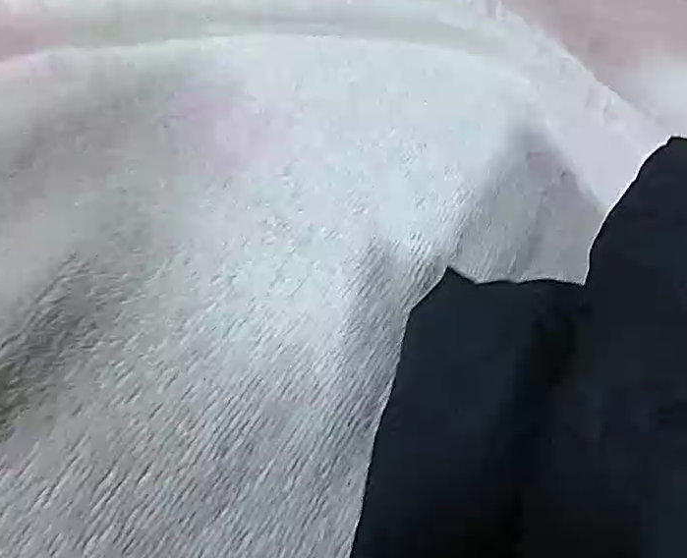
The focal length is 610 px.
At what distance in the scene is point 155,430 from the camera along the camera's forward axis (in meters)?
0.115

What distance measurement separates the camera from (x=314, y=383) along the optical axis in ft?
0.445

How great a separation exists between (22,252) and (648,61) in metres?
0.370

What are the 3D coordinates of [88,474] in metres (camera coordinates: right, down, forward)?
(-0.051, 0.034, 0.106)

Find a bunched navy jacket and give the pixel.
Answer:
[680,461]

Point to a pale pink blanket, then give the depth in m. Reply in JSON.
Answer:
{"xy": [71, 186], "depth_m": 0.132}

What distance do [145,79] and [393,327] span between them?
98 millimetres

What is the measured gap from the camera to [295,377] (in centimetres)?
13.4

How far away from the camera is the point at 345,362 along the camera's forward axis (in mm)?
142

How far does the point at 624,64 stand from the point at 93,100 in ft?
1.061

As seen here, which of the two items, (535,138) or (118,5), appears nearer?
(118,5)

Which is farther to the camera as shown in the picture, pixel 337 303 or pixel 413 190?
pixel 413 190

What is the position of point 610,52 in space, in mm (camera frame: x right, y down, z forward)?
(157, -155, 343)

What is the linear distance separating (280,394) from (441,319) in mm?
48

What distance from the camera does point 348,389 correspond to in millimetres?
139

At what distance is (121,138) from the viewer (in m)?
0.144

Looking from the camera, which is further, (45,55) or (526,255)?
(526,255)

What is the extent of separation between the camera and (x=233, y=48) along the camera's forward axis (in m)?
0.178

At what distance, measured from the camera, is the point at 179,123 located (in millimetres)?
154
